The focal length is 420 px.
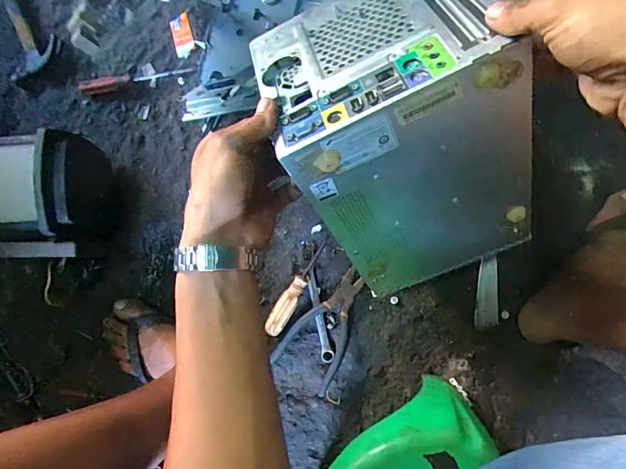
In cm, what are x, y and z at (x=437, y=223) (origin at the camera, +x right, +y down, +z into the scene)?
(12.7, -1.2, 42.5)

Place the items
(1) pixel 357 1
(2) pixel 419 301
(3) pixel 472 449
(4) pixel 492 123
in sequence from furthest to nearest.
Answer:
(2) pixel 419 301
(3) pixel 472 449
(1) pixel 357 1
(4) pixel 492 123

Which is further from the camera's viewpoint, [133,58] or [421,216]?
[133,58]

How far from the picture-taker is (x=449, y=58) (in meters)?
0.298

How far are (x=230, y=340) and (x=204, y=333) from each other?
0.018 meters

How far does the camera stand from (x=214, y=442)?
10.08 inches

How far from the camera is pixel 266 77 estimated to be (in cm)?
38.0

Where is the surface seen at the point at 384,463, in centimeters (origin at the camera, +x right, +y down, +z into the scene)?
(7.8, 25.0, 45.4)

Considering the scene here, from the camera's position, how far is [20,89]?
0.707m

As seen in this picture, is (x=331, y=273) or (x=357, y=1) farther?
(x=331, y=273)

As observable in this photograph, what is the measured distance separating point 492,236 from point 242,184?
30.2cm

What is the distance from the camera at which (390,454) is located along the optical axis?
1.496ft

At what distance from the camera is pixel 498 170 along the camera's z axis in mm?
386

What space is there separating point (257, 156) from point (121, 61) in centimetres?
51.8

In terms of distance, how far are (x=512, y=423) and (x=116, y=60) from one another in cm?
82.8

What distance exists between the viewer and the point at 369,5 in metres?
0.369

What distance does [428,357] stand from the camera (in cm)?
60.3

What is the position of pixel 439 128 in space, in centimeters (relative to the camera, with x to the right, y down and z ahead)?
(10.0, -8.4, 33.0)

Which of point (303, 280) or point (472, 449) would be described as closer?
point (472, 449)

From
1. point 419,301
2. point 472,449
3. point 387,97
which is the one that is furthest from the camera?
point 419,301

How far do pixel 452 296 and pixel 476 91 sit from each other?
1.203ft

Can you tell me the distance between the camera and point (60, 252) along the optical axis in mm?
575

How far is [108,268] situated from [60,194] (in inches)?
6.35
